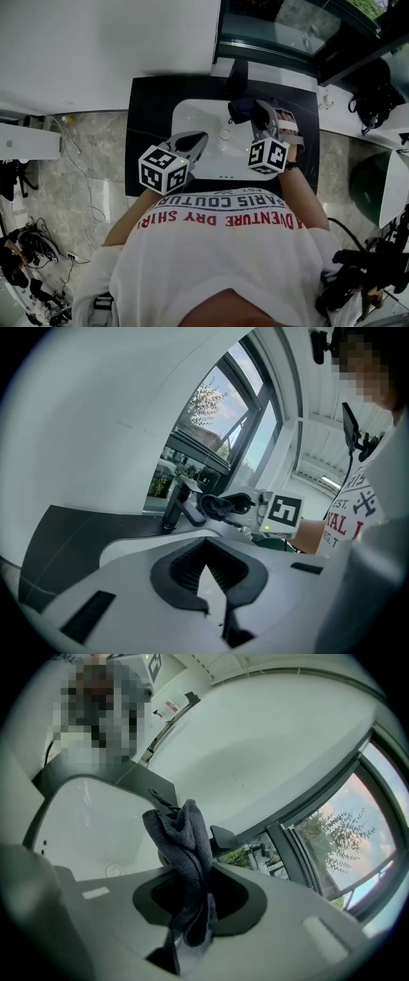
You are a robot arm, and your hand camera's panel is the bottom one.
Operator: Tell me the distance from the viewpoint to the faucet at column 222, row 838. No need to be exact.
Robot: 7 in
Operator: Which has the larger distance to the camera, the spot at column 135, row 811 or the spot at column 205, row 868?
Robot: the spot at column 135, row 811
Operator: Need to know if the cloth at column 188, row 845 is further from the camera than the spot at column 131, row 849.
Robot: nope
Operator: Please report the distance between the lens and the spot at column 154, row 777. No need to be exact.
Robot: 16 in
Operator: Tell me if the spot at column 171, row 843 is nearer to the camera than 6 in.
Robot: yep
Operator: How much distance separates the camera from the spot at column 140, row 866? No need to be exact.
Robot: 9 in
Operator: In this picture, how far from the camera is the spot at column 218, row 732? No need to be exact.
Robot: 19 in
